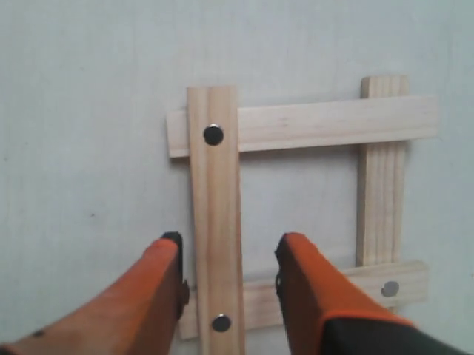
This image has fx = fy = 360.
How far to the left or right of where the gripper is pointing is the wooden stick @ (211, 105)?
Left: 8 mm
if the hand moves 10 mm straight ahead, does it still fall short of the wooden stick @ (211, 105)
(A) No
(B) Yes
B
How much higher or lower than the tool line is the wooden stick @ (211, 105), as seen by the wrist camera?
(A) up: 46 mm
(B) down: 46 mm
A
